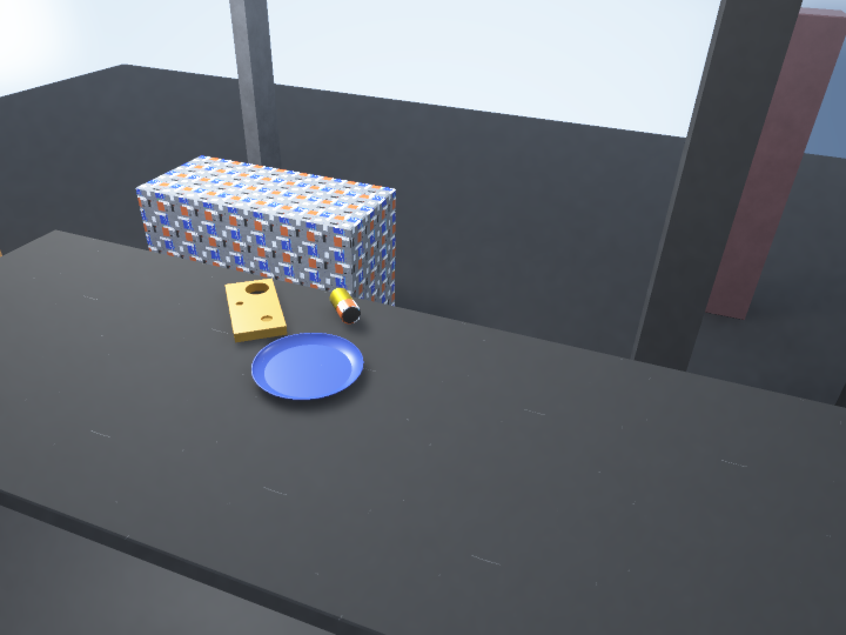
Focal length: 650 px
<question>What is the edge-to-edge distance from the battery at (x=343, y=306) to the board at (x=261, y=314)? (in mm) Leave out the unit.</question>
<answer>80</answer>
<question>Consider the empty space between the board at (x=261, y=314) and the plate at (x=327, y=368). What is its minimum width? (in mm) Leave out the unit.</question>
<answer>23</answer>
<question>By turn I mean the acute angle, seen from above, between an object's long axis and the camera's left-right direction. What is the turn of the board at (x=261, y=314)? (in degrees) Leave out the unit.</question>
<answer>71</answer>
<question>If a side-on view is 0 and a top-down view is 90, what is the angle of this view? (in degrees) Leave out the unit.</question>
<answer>33</answer>
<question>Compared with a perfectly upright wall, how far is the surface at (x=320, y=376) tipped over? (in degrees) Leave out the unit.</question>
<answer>90</answer>
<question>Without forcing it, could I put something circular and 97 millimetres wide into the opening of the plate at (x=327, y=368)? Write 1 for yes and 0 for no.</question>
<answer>1</answer>
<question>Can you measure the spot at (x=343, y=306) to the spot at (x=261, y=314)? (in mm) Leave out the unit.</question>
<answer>130</answer>
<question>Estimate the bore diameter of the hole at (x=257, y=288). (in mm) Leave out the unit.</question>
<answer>39</answer>
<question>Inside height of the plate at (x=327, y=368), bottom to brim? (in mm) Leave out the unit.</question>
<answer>11</answer>
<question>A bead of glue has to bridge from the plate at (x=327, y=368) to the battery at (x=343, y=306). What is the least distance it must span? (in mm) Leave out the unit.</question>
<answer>45</answer>
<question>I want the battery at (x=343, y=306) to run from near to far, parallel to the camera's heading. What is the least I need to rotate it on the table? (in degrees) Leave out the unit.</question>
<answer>25</answer>
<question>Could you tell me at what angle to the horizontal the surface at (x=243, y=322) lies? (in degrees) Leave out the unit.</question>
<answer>0</answer>
